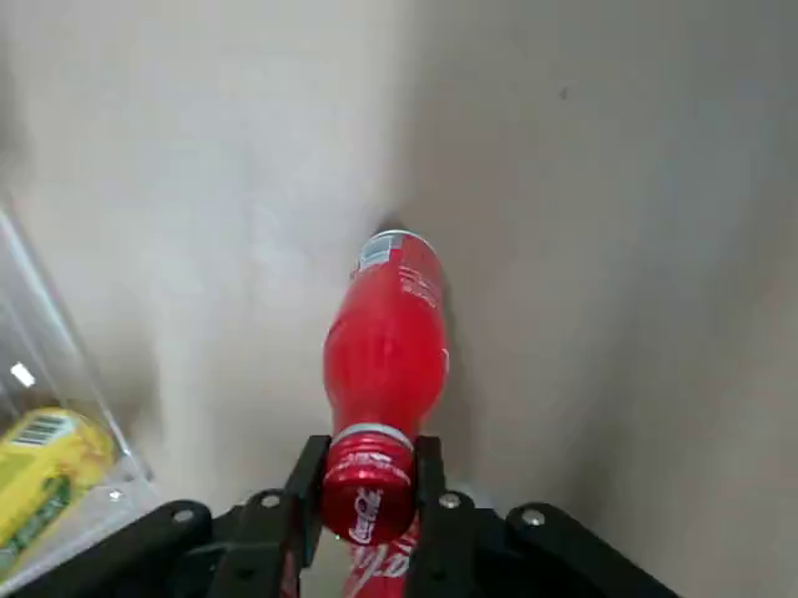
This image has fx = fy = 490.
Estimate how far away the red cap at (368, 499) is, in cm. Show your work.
Actual size: about 3.1 cm
Endpoints: (368, 431), (368, 545)
Size in the image = 545 - 431 = 114 px
Depth = focal length * actual size / size in the image = 490 * 3.1 / 114 = 13.3 cm
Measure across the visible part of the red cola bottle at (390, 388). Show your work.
Actual size: about 4.6 cm
Endpoints: (326, 387), (442, 389)
Size in the image = sqrt((442 - 326)^2 + (389 - 387)^2) = 116 px
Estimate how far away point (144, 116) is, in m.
0.286
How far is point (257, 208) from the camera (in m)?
0.304
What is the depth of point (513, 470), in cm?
37.3
